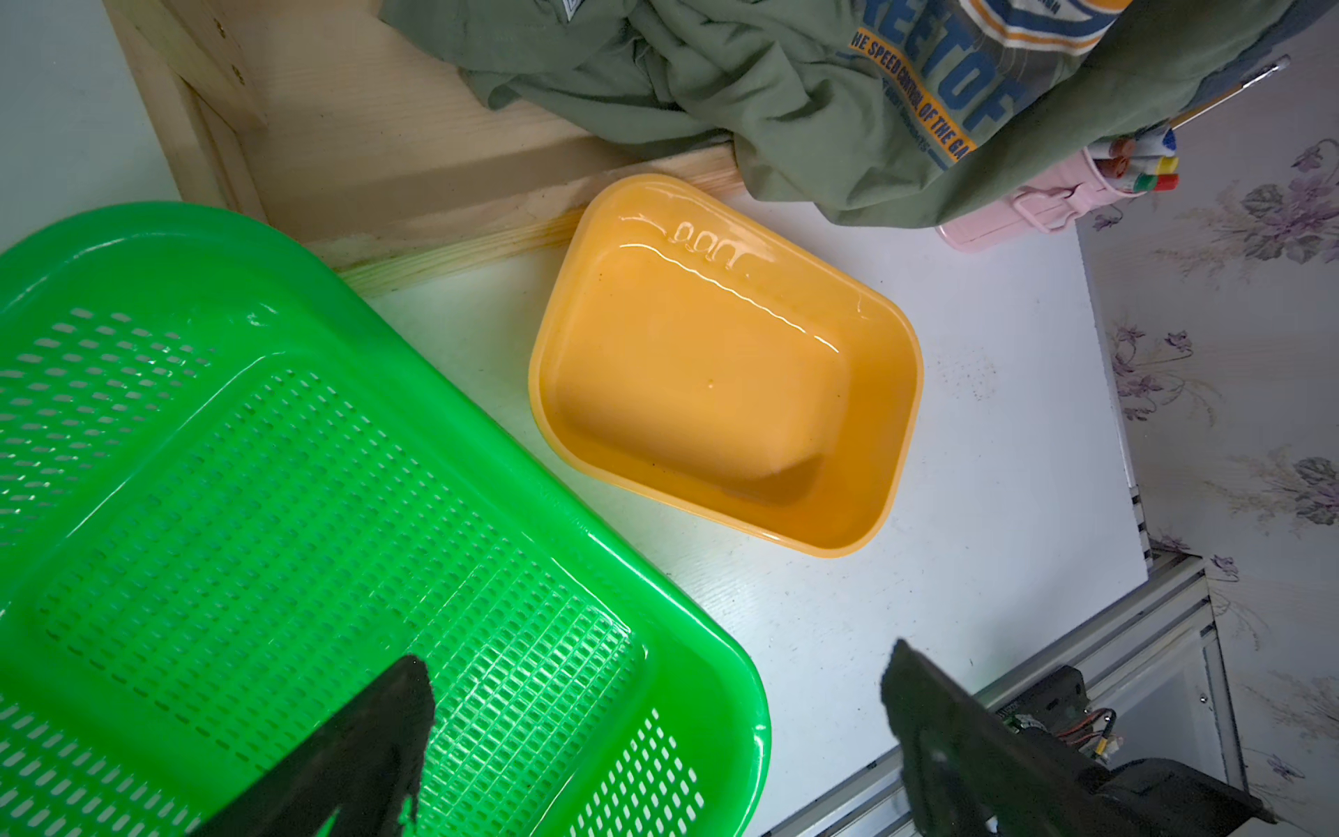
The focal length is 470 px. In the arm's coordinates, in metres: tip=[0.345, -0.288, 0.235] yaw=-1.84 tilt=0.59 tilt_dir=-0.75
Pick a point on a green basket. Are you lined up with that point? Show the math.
Green basket: at (272, 515)
Going straight down, the gripper lands at: (582, 544)
Offset right in the picture: about -0.159 m
Offset up in the picture: about 0.007 m
Picture right, in the arm's axes = (cos(yaw), sin(yaw)) = (cos(-1.84), sin(-1.84)) = (-0.266, -0.964)
Picture up, in the arm's axes = (-sin(yaw), cos(yaw)) = (0.964, -0.266)
Move = offset right * picture right + offset up * picture up = -0.159 * (-0.266, -0.964) + 0.007 * (0.964, -0.266) = (0.049, 0.151) m
Target = tip + move = (0.345, -0.288) + (0.049, 0.151) = (0.394, -0.137) m
Length of the move = sqrt(0.049^2 + 0.151^2) = 0.159 m
Lined up (within 0.02 m)? 0.159 >= 0.02, so no
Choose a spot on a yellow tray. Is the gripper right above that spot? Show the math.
Yellow tray: at (727, 376)
Going straight down, the gripper lands at: (582, 544)
Offset right in the picture: about 0.116 m
Offset up in the picture: about 0.087 m
Picture right, in the arm's axes = (cos(yaw), sin(yaw)) = (cos(-1.84), sin(-1.84)) = (-0.266, -0.964)
Picture up, in the arm's axes = (-sin(yaw), cos(yaw)) = (0.964, -0.266)
Move = offset right * picture right + offset up * picture up = 0.116 * (-0.266, -0.964) + 0.087 * (0.964, -0.266) = (0.053, -0.135) m
Target = tip + move = (0.345, -0.288) + (0.053, -0.135) = (0.398, -0.423) m
Length of the move = sqrt(0.053^2 + (-0.135)^2) = 0.145 m
Lined up (within 0.02 m)? 0.145 >= 0.02, so no
